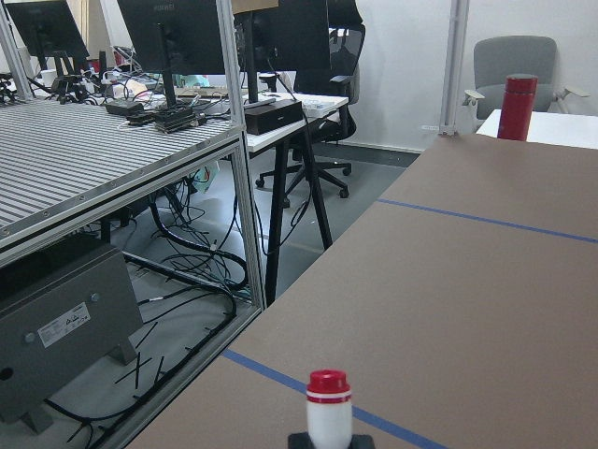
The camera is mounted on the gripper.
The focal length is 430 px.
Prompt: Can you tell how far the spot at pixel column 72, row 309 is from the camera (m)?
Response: 1.20 meters

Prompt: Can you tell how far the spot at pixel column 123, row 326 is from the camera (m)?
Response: 1.36 meters

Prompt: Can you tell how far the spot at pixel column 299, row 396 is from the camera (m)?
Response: 0.40 meters

